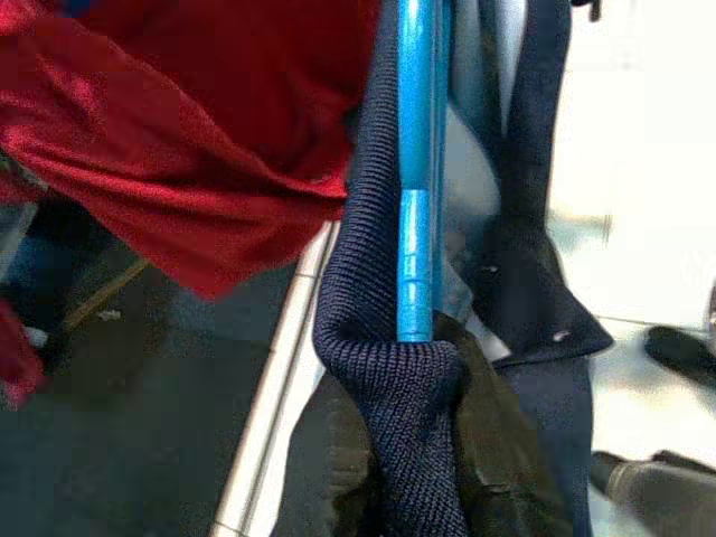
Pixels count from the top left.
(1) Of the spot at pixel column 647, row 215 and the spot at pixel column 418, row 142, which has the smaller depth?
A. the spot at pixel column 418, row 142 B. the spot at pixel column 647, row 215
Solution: A
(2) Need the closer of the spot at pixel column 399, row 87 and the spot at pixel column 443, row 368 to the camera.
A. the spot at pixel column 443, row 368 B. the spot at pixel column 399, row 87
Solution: A
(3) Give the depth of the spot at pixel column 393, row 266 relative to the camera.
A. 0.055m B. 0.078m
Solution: B
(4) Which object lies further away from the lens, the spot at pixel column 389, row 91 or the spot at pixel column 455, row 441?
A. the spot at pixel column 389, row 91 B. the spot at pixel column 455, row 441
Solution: A
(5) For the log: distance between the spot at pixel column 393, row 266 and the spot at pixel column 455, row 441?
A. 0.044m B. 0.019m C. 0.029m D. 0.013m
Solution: C
